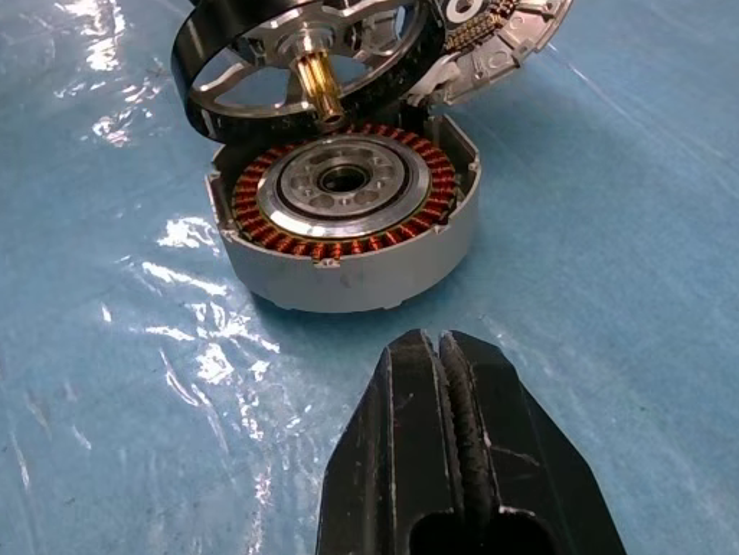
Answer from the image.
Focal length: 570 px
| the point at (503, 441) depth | 6.8 cm. |
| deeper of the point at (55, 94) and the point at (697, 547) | The point at (55, 94). |
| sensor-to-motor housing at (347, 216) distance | 18.4 cm. |
